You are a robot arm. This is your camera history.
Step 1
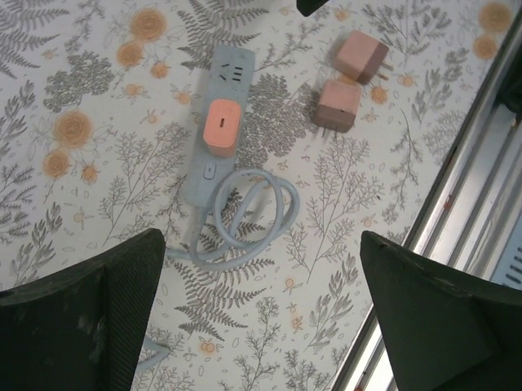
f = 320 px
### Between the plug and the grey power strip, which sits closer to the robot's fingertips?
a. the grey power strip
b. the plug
b

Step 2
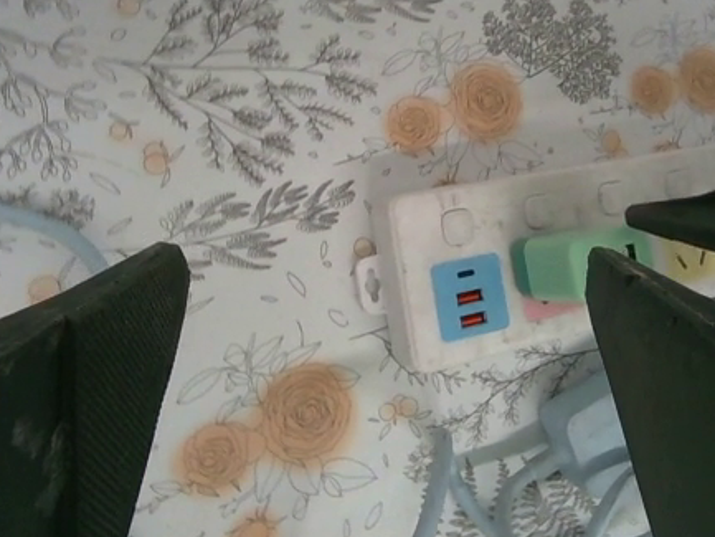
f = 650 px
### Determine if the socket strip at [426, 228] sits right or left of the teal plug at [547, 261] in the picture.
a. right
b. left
b

